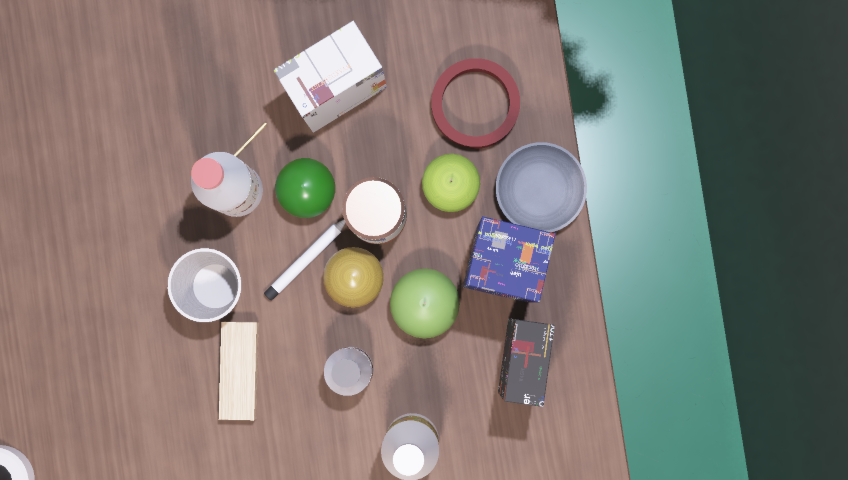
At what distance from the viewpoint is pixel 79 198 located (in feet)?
5.87

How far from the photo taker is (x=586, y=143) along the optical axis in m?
2.56

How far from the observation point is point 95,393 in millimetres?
1780

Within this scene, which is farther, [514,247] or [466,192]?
[466,192]

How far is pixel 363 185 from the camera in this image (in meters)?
1.67

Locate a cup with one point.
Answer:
(204,285)

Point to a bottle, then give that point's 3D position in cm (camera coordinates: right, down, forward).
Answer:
(410, 447), at (-1.3, 20.2, 154.4)

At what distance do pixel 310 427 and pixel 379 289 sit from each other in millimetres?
178

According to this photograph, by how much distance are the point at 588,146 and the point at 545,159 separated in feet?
2.62

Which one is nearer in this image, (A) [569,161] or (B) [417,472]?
(B) [417,472]

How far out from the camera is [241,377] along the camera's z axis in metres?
1.75

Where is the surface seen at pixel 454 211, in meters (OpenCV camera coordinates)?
(0.034, -0.032, 1.754)

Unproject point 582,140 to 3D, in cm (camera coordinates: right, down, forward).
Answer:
(25.6, -16.1, 256.3)

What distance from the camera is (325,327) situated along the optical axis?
5.843 feet

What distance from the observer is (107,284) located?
1785 mm

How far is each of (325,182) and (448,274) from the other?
177 mm

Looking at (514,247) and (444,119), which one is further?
(444,119)

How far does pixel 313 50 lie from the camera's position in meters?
1.64

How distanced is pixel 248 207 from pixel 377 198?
0.528 feet
